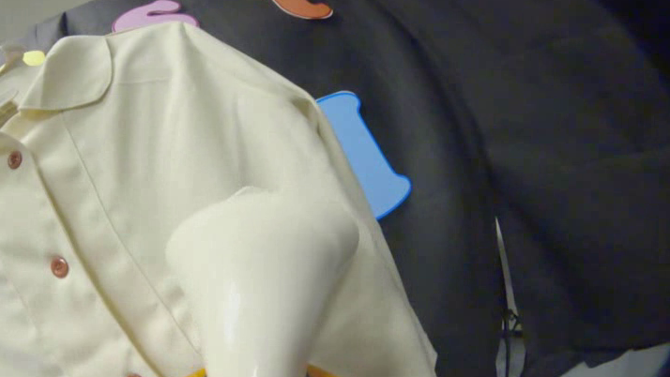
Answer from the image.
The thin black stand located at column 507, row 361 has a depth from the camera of 26.4 inches.
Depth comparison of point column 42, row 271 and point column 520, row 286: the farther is point column 520, row 286.
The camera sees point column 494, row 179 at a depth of 24.5 inches.
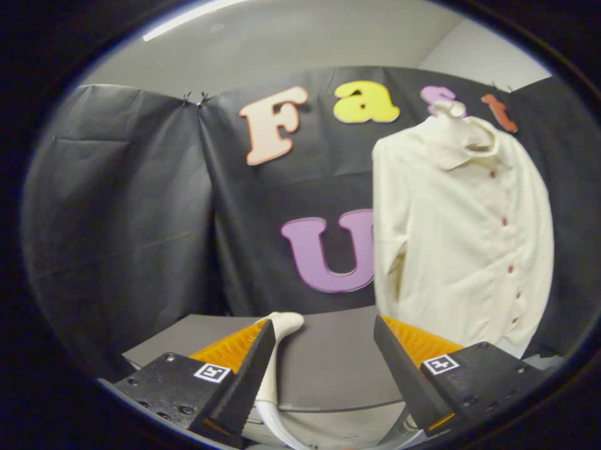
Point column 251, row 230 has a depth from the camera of 27.3 inches.
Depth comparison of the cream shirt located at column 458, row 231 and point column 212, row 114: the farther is point column 212, row 114.
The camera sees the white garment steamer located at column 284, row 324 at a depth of 14.0 inches.
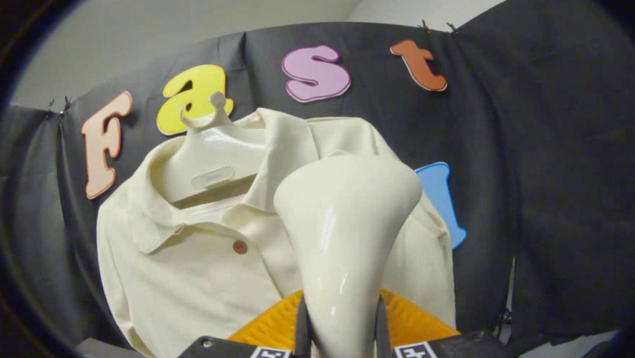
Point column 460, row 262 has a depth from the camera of 19.0 inches.
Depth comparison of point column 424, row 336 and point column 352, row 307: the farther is point column 352, row 307.
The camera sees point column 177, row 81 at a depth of 18.7 inches.
